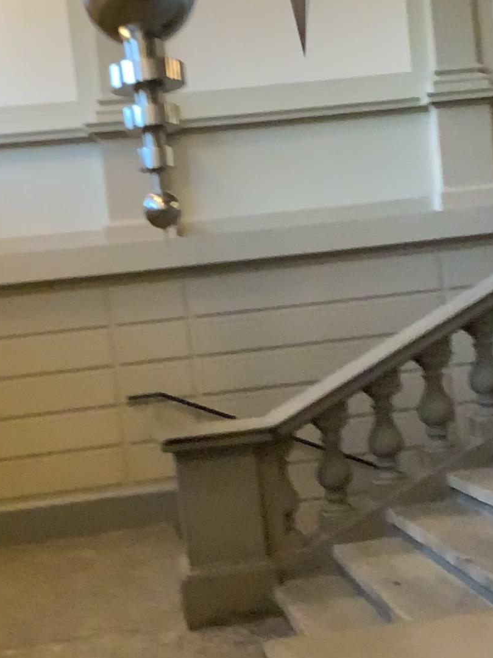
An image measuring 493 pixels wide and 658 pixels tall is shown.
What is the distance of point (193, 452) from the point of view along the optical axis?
4.91m

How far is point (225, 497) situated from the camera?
4918 mm

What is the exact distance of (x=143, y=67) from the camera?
4731 millimetres

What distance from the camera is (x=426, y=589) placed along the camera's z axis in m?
4.13

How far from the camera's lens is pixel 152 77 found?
476 cm

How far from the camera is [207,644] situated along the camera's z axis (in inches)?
179

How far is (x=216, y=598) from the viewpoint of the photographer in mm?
4793

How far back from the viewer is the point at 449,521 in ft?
15.9
